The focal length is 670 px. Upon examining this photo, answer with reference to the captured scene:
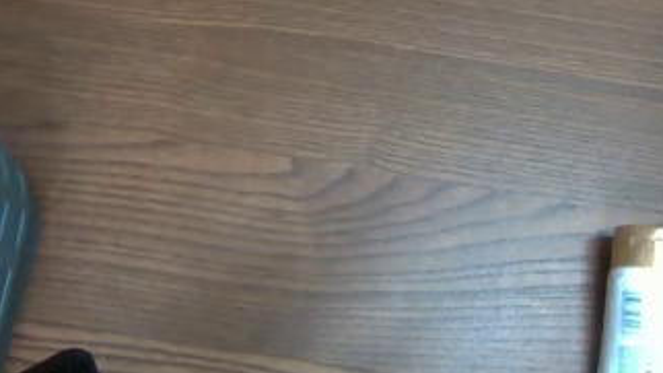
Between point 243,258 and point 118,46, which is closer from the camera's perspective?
point 243,258

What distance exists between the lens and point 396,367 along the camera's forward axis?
40.8cm

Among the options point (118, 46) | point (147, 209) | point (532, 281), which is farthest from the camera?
point (118, 46)

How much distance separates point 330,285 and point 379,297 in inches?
1.24

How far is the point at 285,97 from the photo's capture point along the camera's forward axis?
0.46 metres

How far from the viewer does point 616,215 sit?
422 mm

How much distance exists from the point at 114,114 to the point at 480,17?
0.26 meters

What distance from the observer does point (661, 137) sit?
43.3 cm

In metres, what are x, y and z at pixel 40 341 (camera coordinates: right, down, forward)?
(-0.167, 0.089, 0.426)

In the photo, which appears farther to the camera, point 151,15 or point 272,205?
point 151,15

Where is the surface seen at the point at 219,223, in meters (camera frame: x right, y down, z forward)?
(-0.068, 0.023, 0.437)

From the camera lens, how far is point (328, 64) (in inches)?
18.07

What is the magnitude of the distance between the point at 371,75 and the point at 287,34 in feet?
0.21

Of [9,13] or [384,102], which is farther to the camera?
[9,13]

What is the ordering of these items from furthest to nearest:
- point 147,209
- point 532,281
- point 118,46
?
point 118,46 → point 147,209 → point 532,281

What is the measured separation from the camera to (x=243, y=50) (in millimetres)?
465

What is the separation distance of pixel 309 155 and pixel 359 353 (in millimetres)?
129

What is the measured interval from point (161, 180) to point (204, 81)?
7.1 centimetres

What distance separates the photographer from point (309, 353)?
16.29 inches

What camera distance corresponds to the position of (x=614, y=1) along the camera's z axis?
18.09 inches

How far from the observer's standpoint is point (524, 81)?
1.471ft

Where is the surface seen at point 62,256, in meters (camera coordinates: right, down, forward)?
(-0.159, 0.042, 0.438)

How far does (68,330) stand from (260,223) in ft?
0.41
